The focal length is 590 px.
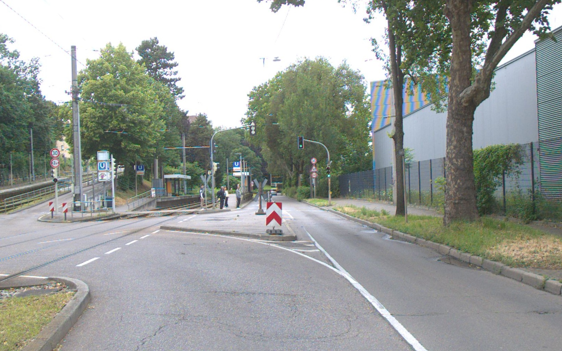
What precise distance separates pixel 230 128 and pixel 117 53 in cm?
1970

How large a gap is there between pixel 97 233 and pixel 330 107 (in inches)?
2010

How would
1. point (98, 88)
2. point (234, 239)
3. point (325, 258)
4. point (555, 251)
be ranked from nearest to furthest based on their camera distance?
point (555, 251), point (325, 258), point (234, 239), point (98, 88)

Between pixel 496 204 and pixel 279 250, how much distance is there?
42.1 feet

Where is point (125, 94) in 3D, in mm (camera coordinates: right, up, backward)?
(-14236, 7111, -54299)

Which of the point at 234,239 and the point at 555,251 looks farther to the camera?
the point at 234,239

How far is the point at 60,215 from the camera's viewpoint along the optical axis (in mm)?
37808

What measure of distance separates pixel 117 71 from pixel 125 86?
1.79 meters

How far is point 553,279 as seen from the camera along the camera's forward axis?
9.58 m

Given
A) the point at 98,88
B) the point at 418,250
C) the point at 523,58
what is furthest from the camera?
the point at 98,88

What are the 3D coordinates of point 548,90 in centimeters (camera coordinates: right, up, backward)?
(1130, 342, -2532)

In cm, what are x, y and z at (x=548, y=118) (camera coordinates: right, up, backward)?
(1131, 229, -2534)

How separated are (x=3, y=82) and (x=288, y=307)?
78547 millimetres

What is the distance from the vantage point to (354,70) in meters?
75.2

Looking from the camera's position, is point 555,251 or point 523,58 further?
point 523,58

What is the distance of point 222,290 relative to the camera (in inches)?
361

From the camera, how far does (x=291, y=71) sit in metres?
73.2

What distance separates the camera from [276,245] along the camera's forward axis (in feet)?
53.6

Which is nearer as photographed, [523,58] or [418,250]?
[418,250]

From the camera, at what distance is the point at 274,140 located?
77782mm

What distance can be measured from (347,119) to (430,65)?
156ft

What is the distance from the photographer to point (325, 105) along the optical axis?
64234 millimetres

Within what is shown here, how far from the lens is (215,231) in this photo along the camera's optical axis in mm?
20584
